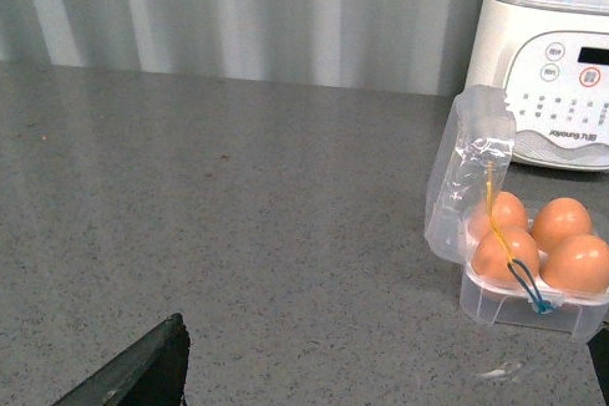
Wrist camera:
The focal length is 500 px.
Does aligning the hand with the egg at <579, 265> involve moving right? True or false?
True
Project the fingertip-to-egg at <579, 265> vector onto the approach axis: how long is it?
0.177 m
